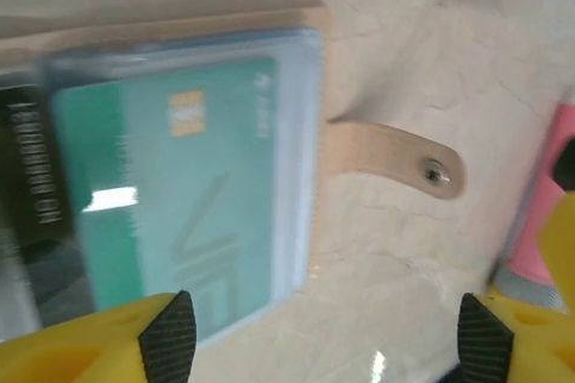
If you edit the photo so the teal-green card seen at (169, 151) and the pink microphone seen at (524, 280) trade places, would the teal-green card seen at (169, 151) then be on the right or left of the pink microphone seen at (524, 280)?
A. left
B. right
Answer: B
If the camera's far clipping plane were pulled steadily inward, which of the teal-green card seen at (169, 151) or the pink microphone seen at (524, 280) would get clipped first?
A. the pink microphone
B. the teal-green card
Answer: A
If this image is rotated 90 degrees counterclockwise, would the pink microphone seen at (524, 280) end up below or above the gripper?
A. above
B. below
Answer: A
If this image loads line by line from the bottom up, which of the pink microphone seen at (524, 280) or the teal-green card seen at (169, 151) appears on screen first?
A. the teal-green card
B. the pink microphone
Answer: B
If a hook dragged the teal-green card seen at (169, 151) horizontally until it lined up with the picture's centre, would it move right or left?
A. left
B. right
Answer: B
